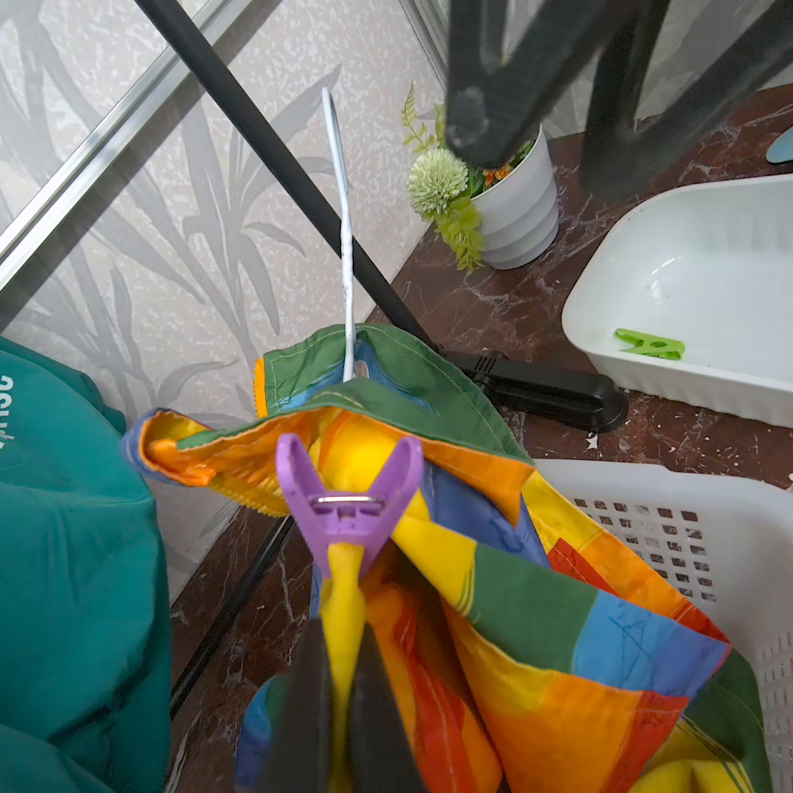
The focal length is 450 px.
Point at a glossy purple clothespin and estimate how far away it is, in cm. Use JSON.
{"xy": [336, 516], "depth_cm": 9.5}
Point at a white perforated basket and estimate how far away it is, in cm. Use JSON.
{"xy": [746, 549], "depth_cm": 21.6}
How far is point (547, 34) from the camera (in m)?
0.072
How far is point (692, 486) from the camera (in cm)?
22.0
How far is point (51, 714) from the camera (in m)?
0.190
